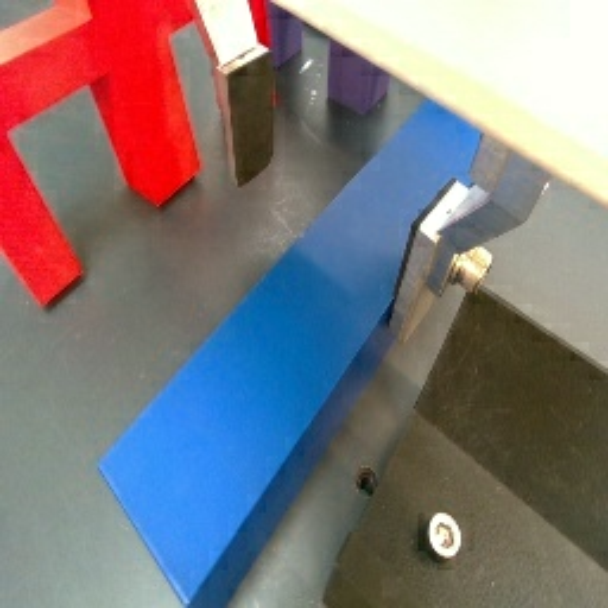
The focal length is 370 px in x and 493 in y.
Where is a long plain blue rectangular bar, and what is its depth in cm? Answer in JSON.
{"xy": [207, 471], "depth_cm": 10.8}
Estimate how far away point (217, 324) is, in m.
0.159
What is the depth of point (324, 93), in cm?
24.3
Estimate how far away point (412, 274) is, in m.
0.126
